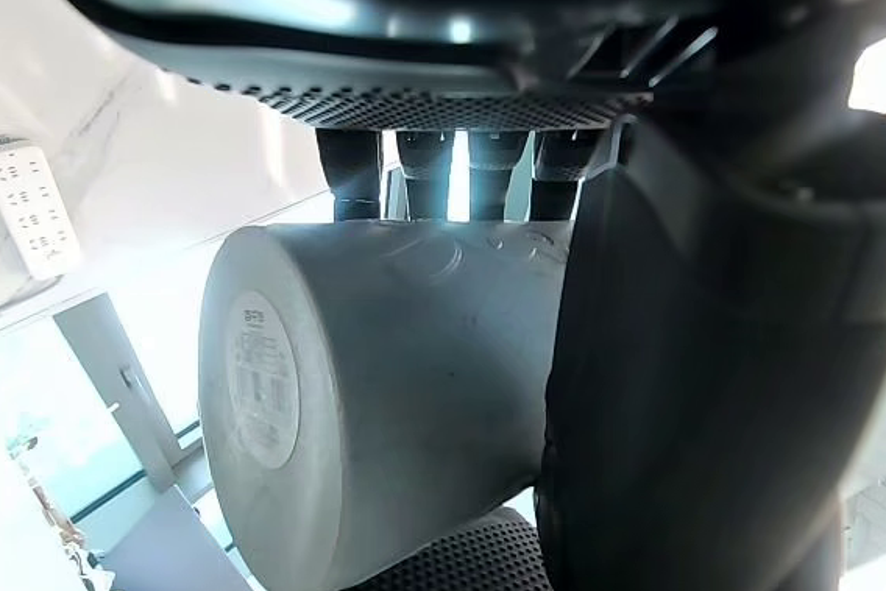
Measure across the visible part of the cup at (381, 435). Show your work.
Actual size ≈ 6.2 cm
Edges: (379, 573), (385, 220)
Size in pixels = √((385 - 379)² + (573 - 220)²) = 353 px
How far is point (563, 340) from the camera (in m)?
0.066
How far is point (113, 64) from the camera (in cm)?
65.4
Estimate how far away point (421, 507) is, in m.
0.076
